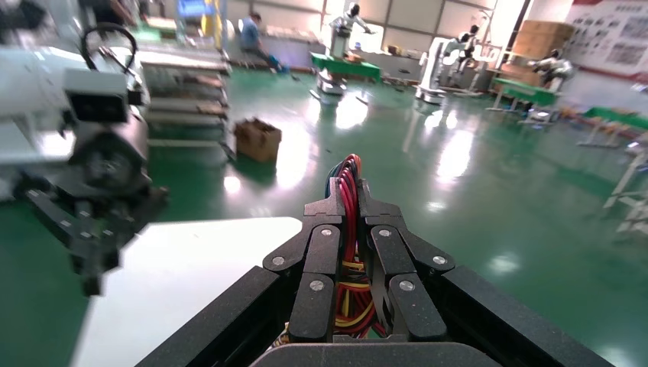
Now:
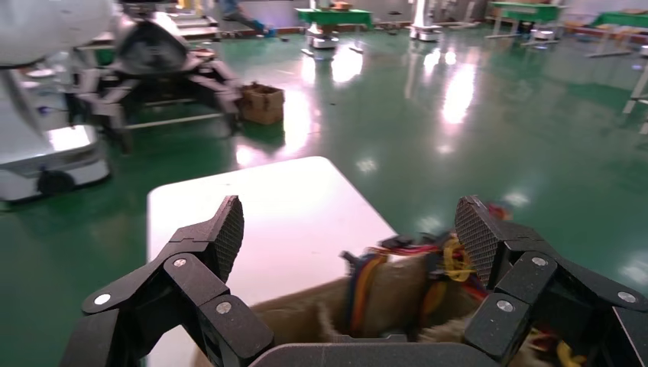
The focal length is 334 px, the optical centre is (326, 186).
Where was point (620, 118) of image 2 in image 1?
[603, 211]
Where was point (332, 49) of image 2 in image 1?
[339, 95]
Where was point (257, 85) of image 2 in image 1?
[257, 121]
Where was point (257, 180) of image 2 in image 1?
[227, 236]
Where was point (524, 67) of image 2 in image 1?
[519, 143]
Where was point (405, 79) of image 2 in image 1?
[404, 136]
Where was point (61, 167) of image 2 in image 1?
[42, 172]
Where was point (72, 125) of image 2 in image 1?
[62, 131]
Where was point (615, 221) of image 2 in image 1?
[587, 317]
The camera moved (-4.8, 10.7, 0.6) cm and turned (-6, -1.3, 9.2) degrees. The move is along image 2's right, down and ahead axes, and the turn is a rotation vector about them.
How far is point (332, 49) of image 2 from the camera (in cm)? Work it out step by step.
Match in image 1: (339, 95)
Lens distortion: small
Corrected for the turn = (339, 95) rotated by (6, 1.3, -9.2) degrees = (329, 55)
Disparity in y = 55 - 49 = 6 px, too small to triangulate
Estimated depth ≈ 557.2 cm
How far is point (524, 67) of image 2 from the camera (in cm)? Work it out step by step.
Match in image 1: (519, 143)
Lens distortion: small
Corrected for the turn = (519, 143) rotated by (6, 1.3, -9.2) degrees = (521, 74)
Disparity in y = 74 - 67 = 7 px, too small to triangulate
Estimated depth ≈ 487.0 cm
